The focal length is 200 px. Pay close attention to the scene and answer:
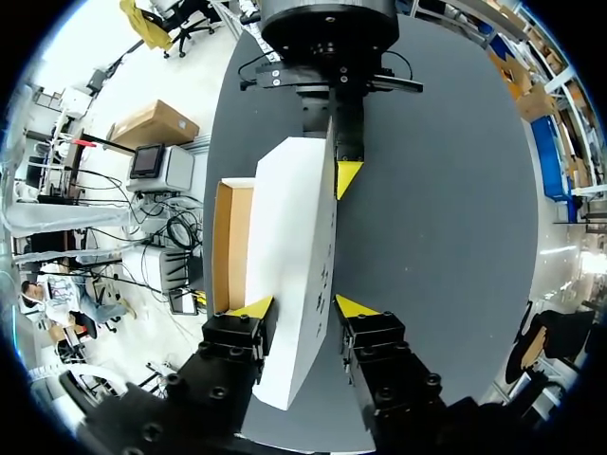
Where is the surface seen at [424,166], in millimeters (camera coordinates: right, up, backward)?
(178, 93, -252)

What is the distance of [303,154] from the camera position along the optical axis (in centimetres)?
12.7

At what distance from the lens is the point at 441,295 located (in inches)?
9.83

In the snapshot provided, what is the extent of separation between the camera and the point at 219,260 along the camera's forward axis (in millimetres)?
265

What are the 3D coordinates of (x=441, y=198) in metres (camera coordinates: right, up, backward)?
(0.205, 0.044, -0.249)

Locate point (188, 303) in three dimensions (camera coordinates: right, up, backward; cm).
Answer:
(-75.3, -48.5, -105.7)

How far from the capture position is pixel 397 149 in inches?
10.09

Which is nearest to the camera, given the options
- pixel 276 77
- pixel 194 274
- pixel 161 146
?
pixel 276 77

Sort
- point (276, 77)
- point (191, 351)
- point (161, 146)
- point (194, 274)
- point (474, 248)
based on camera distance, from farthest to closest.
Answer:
point (191, 351), point (194, 274), point (161, 146), point (474, 248), point (276, 77)

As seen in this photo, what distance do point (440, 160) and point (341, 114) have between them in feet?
0.720

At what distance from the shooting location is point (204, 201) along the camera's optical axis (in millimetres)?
294

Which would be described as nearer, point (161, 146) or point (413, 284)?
point (413, 284)

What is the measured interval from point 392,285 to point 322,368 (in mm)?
179

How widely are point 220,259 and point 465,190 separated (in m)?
0.395

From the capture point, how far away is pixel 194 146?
108.2cm

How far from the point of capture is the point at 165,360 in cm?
121.1

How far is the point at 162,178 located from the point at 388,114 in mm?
1012

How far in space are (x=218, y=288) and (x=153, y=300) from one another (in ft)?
5.070

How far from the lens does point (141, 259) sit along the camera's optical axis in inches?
32.31

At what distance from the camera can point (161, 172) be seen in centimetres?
79.9

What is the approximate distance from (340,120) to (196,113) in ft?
4.902

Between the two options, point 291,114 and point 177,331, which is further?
point 177,331

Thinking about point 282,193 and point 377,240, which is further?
point 377,240
